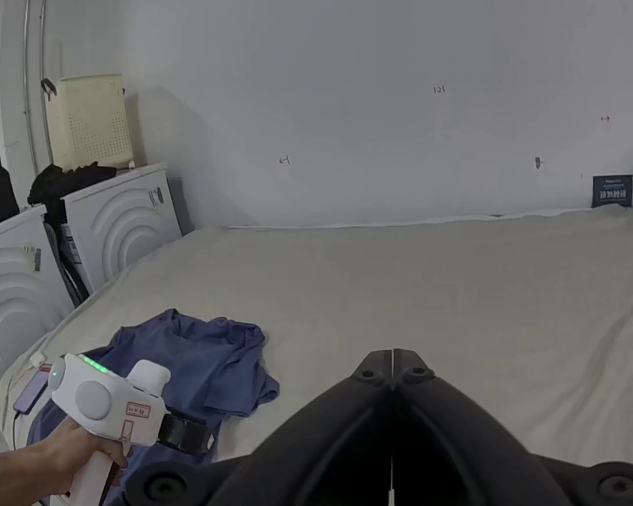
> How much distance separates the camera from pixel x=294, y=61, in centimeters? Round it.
Roughly 115 centimeters.
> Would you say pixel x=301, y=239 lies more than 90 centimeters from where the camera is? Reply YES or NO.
YES.
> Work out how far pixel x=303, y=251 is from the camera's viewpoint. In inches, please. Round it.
Roughly 42 inches.
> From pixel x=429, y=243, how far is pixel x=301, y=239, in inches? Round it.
Roughly 18 inches.
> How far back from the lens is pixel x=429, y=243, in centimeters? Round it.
Roughly 93 centimeters.
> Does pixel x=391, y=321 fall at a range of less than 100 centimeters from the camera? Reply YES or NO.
YES.
